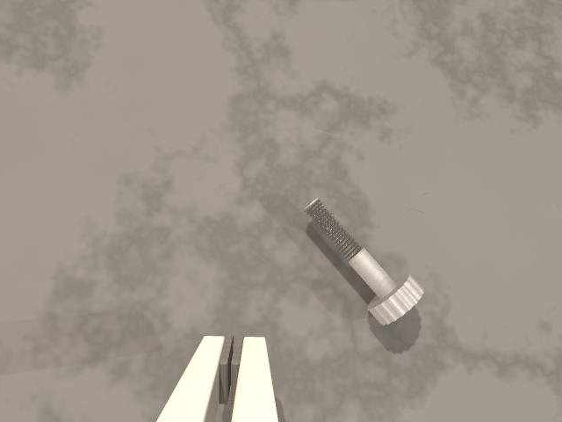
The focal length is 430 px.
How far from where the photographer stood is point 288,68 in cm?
18.4

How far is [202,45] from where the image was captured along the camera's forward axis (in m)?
0.180

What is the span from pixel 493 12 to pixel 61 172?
208 mm

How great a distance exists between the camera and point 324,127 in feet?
0.587

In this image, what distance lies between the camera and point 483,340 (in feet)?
0.543

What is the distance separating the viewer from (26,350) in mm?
137

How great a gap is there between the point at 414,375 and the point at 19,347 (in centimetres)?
13.5

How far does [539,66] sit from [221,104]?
5.94 inches

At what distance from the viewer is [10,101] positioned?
0.159 metres

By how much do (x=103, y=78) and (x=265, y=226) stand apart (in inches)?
3.43

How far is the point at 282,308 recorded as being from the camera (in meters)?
0.156

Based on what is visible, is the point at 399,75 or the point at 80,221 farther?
the point at 399,75

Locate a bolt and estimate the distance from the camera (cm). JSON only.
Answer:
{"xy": [385, 289], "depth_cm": 15.0}

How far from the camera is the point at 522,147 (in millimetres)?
193

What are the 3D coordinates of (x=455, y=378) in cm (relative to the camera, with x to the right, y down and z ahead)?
(6.3, 6.1, 16.0)

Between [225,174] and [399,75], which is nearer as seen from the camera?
[225,174]

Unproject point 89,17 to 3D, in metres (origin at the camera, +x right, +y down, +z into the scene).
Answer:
(-0.079, -0.080, 0.174)

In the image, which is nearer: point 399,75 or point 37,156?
point 37,156
